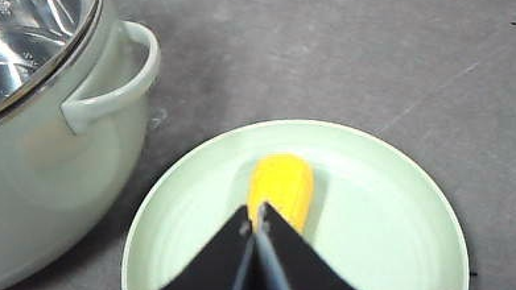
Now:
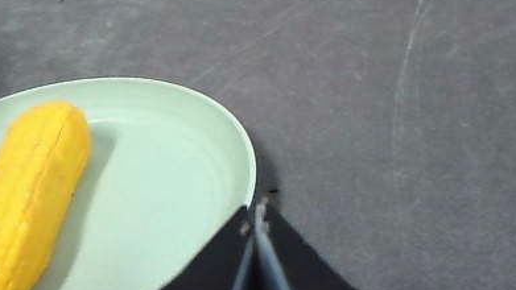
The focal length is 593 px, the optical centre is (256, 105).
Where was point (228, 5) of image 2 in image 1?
[428, 22]
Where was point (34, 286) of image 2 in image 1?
out of view
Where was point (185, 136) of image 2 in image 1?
[394, 197]
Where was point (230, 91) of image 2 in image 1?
[431, 141]
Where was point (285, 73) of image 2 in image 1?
[486, 128]
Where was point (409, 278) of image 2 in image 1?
out of view
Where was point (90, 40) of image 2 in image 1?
[295, 46]
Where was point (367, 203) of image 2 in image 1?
out of view
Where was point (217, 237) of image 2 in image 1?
on the gripper
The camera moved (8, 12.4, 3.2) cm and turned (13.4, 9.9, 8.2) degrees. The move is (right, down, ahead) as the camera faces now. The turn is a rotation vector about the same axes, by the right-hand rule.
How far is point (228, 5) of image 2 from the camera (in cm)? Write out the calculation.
Same point in image 1: (428, 22)
Lens distortion: small
Corrected for the turn = (428, 22) rotated by (-13.4, -9.9, -8.2) degrees = (317, 146)
Disparity in y = 146 - 5 = 141 px
Pixels from centre = 146 - 105 = 41 px
Depth = (focal length * move down - pixels from centre * move ahead) / disparity = (593 * 12.4 - 41 * 3.2) / 141 = (7353.2 - 131.2) / 141 = 7222 / 141 = 51.2 cm
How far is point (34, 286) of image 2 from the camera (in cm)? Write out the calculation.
Same point in image 1: out of view, so can't triangulate
Depth ≈ 27.0 cm
